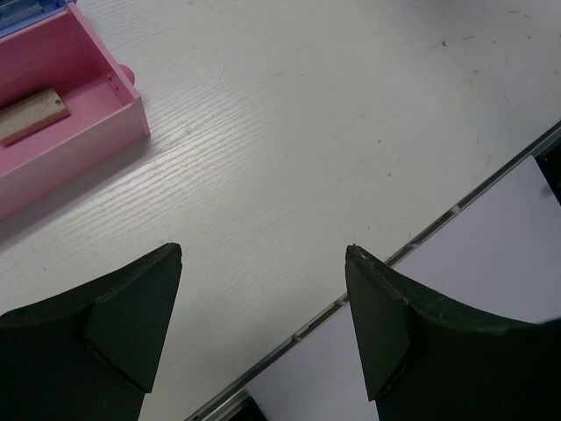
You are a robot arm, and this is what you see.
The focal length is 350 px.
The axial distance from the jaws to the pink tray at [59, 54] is 16 centimeters.
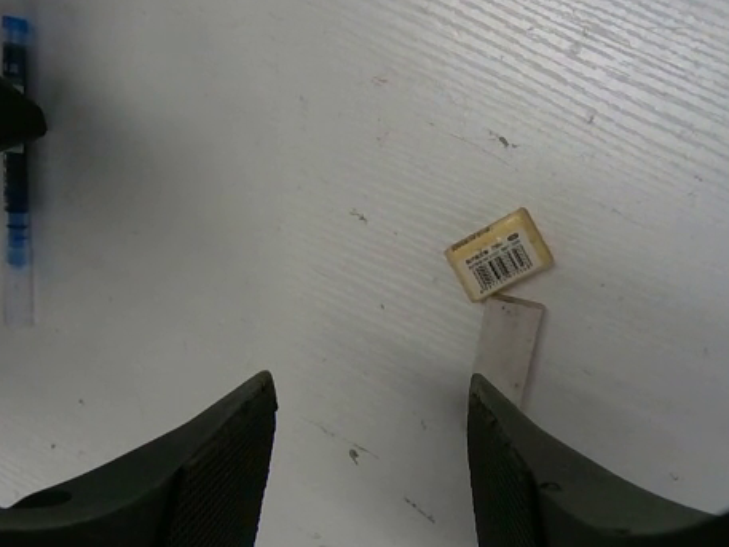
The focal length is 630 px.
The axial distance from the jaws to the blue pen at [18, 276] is 13 centimeters.
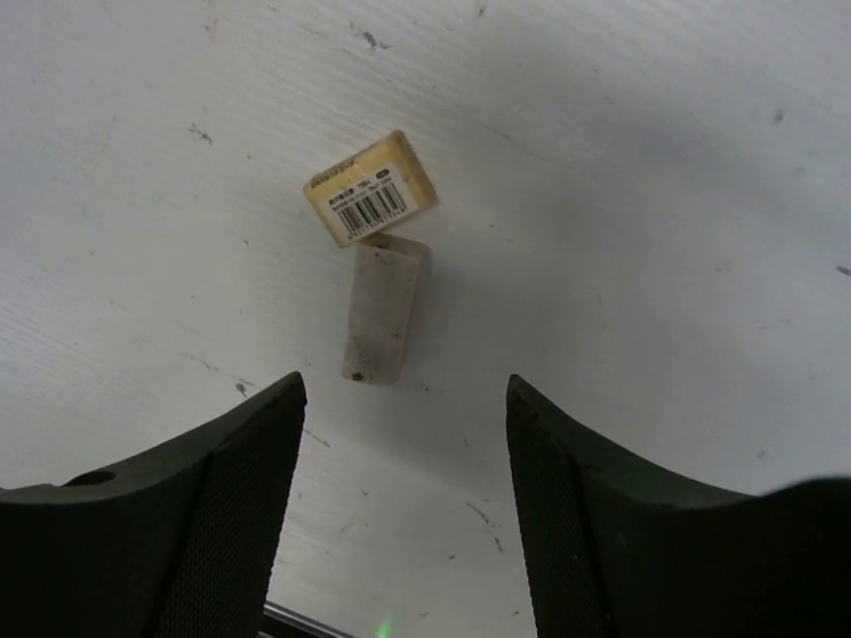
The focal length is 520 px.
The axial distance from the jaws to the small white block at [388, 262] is 4 centimeters.
